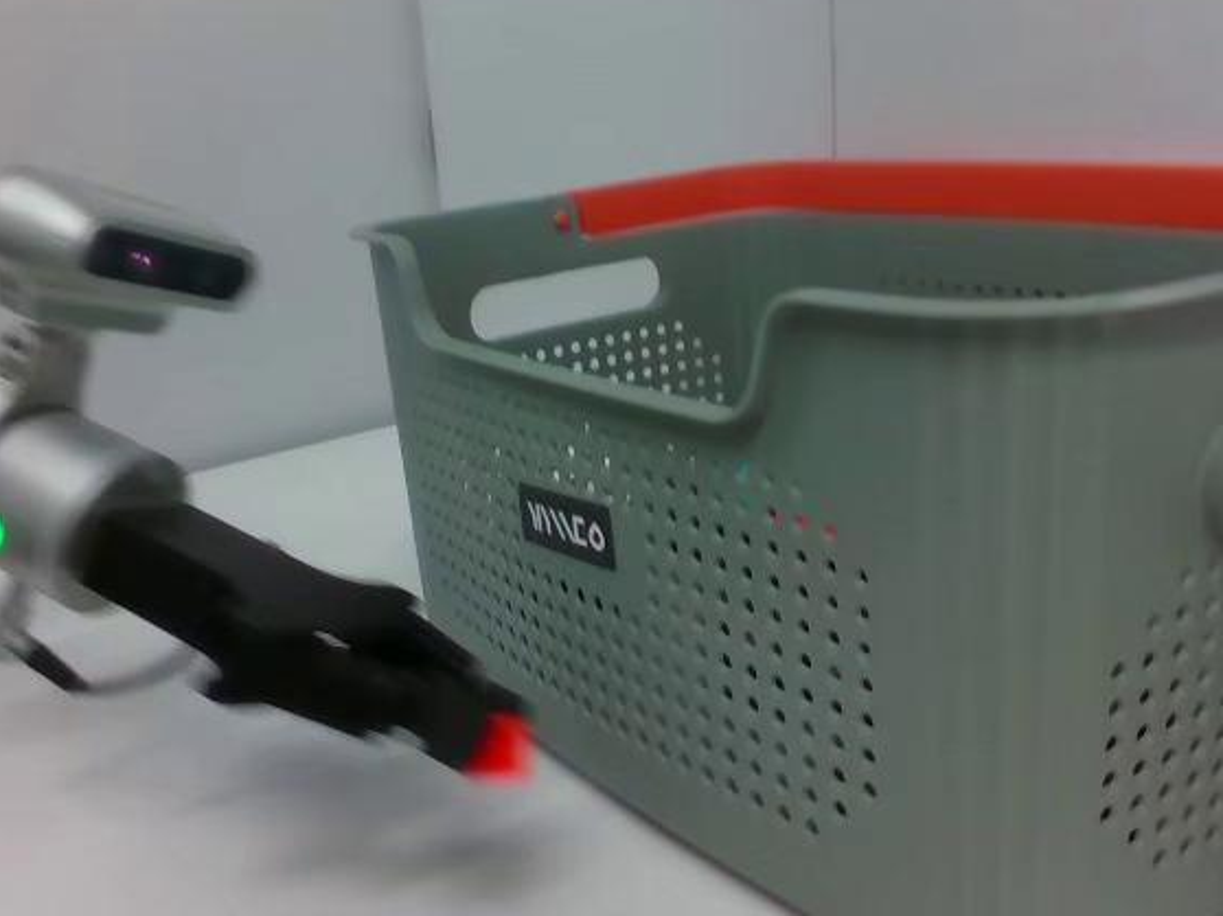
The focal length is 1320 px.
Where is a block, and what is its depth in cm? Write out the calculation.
Pixel: (498, 743)
Edges: (496, 713), (496, 779)
Size in pixels = 779 − 713 = 66 px
Physical size ≈ 2.1 cm
Distance = focal length × physical size ÷ size in pixels = 1320 × 2.1 ÷ 66 = 42.0 cm
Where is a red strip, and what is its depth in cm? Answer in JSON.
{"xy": [919, 196], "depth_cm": 61.7}
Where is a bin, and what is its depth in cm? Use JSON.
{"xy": [919, 520], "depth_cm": 32.9}
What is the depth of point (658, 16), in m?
0.778
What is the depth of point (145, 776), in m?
0.540
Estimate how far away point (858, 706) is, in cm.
36.1
